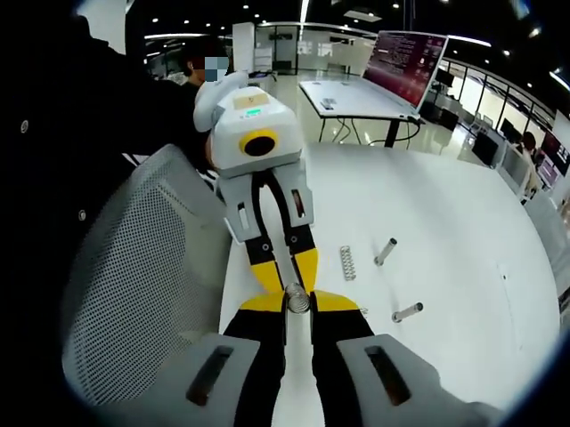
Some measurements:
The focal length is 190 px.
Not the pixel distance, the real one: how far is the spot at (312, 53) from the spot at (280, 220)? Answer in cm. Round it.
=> Approximately 533 cm.
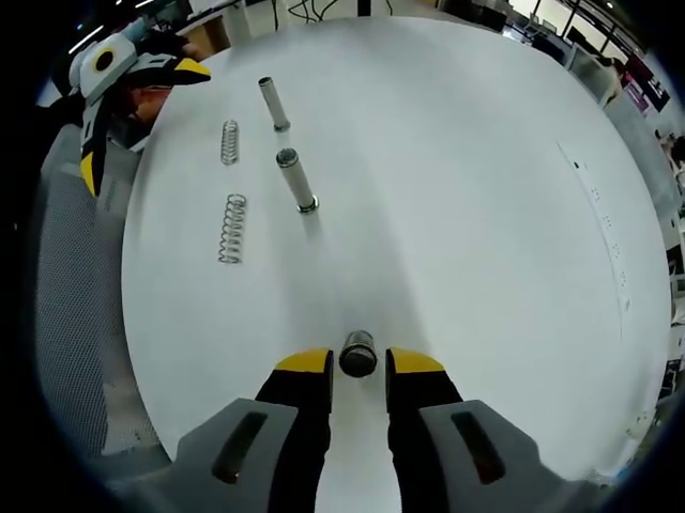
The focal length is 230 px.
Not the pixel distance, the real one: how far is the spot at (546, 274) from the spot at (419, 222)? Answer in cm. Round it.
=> Approximately 13 cm.
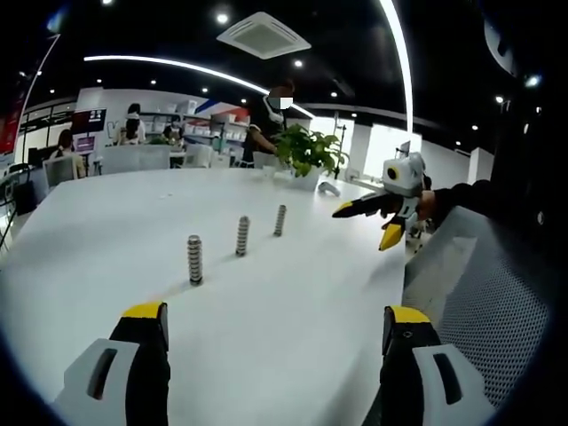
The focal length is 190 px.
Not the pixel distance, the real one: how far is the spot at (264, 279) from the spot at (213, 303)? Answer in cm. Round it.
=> Approximately 8 cm.
